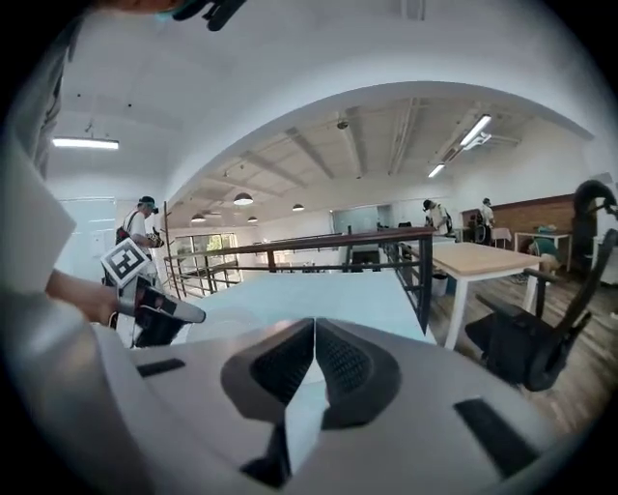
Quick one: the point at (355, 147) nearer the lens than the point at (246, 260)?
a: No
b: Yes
b

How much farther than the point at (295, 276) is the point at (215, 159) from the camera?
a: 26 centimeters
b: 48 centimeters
b

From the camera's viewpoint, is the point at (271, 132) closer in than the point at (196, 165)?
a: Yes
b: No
a

